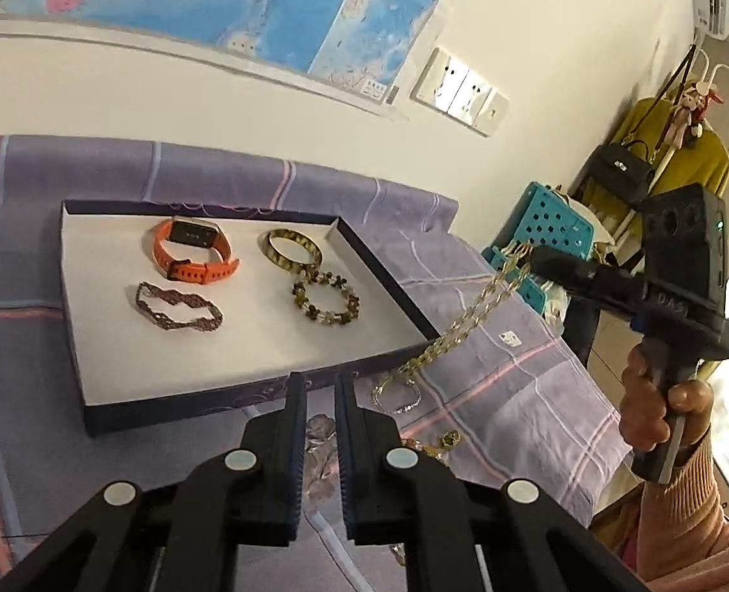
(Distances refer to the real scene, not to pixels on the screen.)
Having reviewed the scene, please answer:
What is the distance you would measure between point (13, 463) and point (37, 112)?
30.4 centimetres

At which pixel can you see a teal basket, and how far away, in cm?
(545, 227), 96.1 cm

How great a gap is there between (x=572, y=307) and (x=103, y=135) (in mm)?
1352

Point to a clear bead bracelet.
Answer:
(318, 449)

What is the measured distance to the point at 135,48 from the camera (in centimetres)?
26.0

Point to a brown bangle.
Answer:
(291, 248)

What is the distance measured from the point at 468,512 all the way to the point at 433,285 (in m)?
0.436

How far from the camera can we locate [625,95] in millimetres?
999

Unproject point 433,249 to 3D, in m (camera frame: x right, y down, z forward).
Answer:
(0.106, -0.070, 0.588)

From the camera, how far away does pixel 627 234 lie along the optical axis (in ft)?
3.577

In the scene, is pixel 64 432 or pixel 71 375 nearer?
pixel 64 432

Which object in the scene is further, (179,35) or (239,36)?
(239,36)

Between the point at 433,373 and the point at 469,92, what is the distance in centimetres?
46.5

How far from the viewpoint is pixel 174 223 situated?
0.297 metres

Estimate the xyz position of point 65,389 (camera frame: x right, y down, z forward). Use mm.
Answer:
(-166, 55, 170)

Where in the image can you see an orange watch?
(193, 253)

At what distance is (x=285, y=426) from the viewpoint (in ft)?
0.301

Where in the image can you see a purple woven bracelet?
(179, 314)

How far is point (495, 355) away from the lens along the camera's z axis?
0.450 metres

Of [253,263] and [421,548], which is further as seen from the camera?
[253,263]

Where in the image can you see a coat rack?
(673, 151)

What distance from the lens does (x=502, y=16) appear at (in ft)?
1.589

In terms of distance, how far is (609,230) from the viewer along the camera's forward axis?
1140 mm
